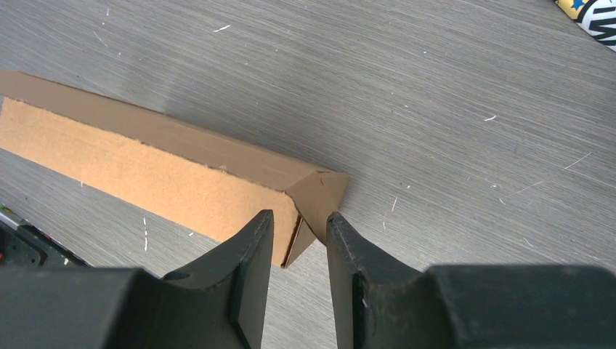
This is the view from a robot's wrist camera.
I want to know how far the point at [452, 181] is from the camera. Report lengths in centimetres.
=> approx. 34.2 cm
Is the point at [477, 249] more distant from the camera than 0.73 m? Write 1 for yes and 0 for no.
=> 0
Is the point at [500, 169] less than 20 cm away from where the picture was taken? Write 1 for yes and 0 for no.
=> 0
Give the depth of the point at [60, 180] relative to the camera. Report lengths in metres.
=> approx. 0.458 m
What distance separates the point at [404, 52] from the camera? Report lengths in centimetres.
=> approx. 35.8 cm
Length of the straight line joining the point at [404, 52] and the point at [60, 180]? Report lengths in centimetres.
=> approx. 50.5 cm
